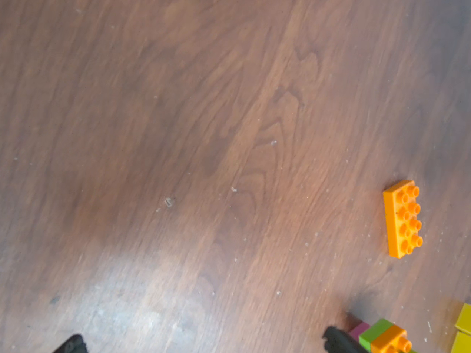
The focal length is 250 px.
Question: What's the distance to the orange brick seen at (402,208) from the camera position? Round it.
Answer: Somewhere near 9 in.

